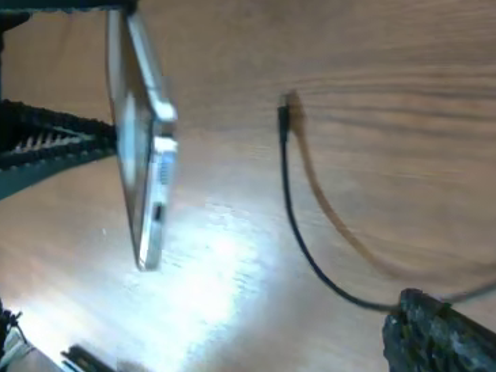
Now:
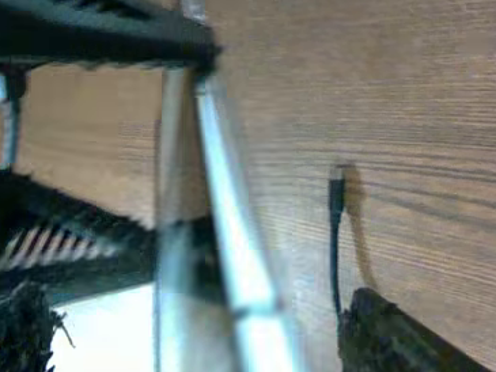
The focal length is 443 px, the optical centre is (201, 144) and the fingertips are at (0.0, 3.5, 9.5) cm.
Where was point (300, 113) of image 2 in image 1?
[250, 54]
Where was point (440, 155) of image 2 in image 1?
[357, 75]
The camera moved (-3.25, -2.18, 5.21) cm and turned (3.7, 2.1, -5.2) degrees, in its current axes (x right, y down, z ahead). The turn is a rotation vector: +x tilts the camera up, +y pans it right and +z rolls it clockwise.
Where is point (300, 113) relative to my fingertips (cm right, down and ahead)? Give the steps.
Match in image 1: (250, 54)
Lens distortion: small
Corrected for the turn = (250, 54) rotated by (-3.7, -2.1, 5.2) degrees = (240, 88)
Disparity in x = 240 − 300 = -60 px
Pixels from centre = 240 − 201 = 39 px
Depth = (focal length × move right − pixels from centre × move ahead) / disparity = (443 × (-3.25) − 39 × 5.21) / (-60) = (-1439.75 − 203.19) / (-60) = -1642.94 / (-60) = 27.4 cm
Right of the camera = (x − centre x) × depth / focal length = (300 − 201) × 27.4 / 443 = 6.1 cm
Down from the camera = (y − centre y) × depth / focal length = (113 − 144) × 27.4 / 443 = -1.9 cm
From the fingertips = (right, down, depth) − fingertips = (6.1, -1.9, 27.4) − (0.0, 3.5, 9.5) = (6.1, -5.4, 17.9) cm
Would closing now pinch that exact spot? no
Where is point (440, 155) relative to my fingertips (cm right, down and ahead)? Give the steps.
Match in image 1: (357, 75)
Lens distortion: small
Corrected for the turn = (357, 75) rotated by (-3.7, -2.1, 5.2) degrees = (342, 118)
Disparity in x = 342 − 440 = -98 px
Pixels from centre = 342 − 201 = 141 px
Depth = (focal length × move right − pixels from centre × move ahead) / disparity = (443 × (-3.25) − 141 × 5.21) / (-98) = (-1439.75 − 734.61) / (-98) = -2174.36 / (-98) = 22.2 cm
Right of the camera = (x − centre x) × depth / focal length = (440 − 201) × 22.2 / 443 = 12.0 cm
Down from the camera = (y − centre y) × depth / focal length = (155 − 144) × 22.2 / 443 = 0.6 cm
From the fingertips = (right, down, depth) − fingertips = (12.0, 0.6, 22.2) − (0.0, 3.5, 9.5) = (12.0, -2.9, 12.7) cm
Would closing now pinch that exact spot? no
